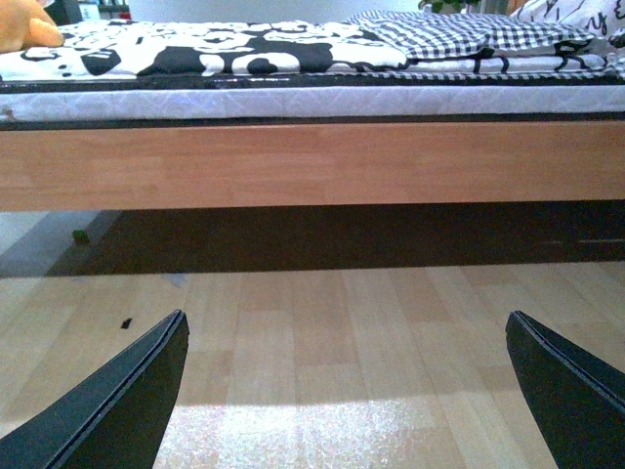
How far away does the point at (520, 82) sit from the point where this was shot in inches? 31.8 inches.
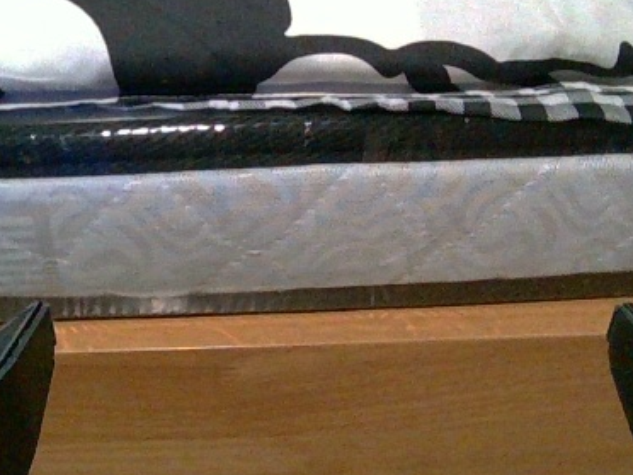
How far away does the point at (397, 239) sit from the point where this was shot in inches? 10.5 inches.
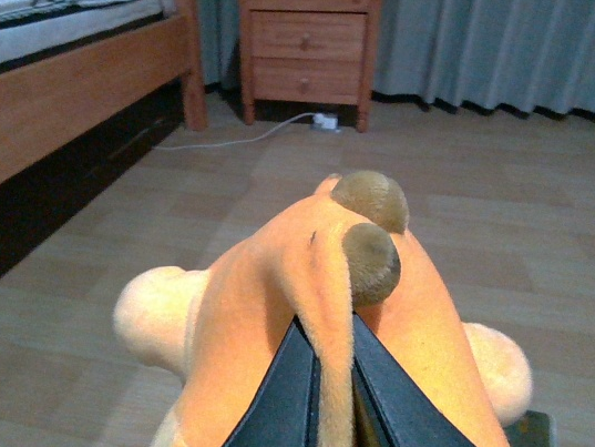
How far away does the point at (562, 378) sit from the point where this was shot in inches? 29.6 inches.
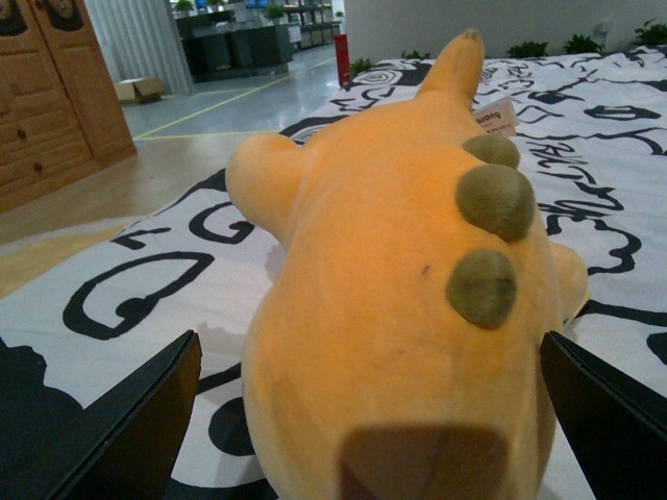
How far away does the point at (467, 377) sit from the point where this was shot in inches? 3.8 inches.
